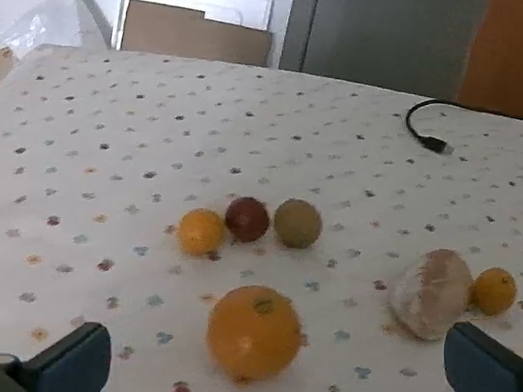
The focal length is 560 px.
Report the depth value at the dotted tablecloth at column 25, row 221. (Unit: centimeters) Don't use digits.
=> Twenty-nine centimetres
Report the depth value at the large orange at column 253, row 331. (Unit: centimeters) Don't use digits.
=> Twenty-two centimetres
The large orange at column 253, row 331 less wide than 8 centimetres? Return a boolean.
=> True
